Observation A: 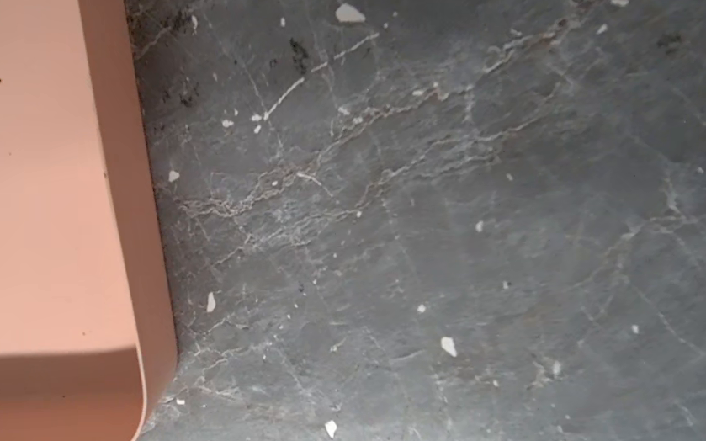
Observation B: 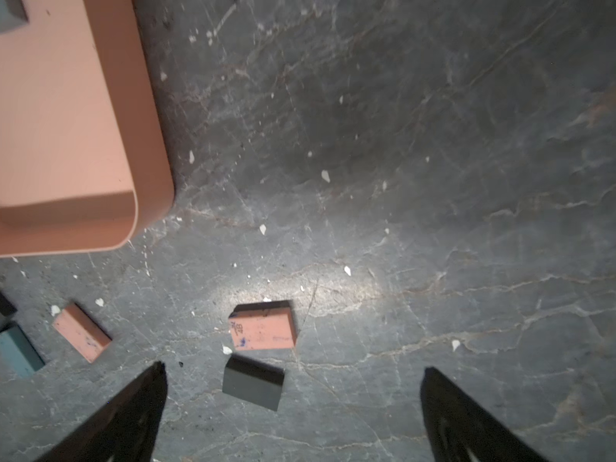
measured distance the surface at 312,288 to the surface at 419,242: 3 inches
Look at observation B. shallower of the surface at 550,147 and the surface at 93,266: The surface at 550,147
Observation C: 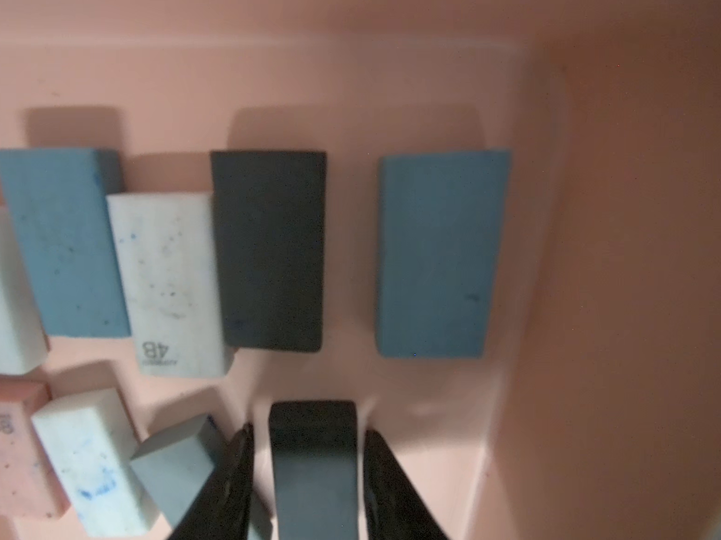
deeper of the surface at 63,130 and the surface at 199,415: The surface at 199,415
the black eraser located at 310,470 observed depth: 3 inches
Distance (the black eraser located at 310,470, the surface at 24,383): 4 inches
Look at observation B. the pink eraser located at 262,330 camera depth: 7 inches
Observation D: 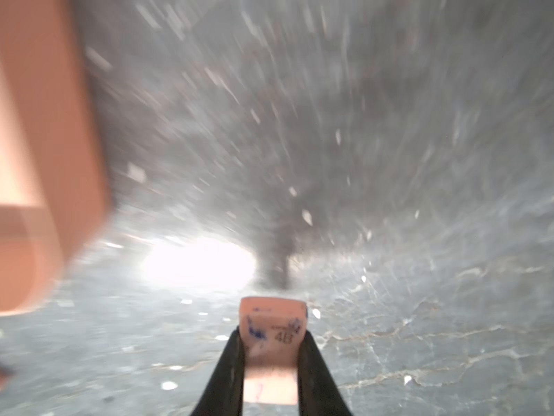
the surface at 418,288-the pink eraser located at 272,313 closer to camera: The pink eraser located at 272,313
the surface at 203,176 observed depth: 4 inches
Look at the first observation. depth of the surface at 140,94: 8 inches
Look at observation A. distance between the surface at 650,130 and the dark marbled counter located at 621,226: 1 inch
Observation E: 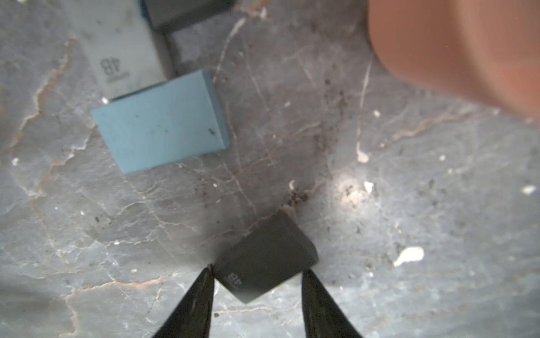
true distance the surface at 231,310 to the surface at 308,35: 5 inches
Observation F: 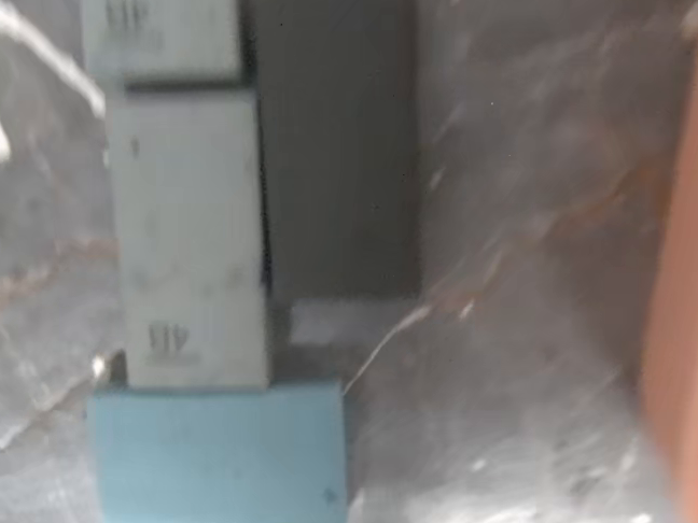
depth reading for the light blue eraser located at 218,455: 5 inches
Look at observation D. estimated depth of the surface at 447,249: 5 inches
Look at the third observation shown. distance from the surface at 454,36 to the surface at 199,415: 4 inches
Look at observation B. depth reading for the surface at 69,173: 7 inches
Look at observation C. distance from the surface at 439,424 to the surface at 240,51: 4 inches
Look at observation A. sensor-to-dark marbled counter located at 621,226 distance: 7 inches
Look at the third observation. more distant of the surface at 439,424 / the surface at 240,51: The surface at 439,424
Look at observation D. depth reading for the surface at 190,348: 6 inches
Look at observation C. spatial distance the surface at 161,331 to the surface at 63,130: 2 inches
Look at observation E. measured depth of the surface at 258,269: 3 inches
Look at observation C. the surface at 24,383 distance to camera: 3 inches
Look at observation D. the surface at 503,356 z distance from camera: 6 inches
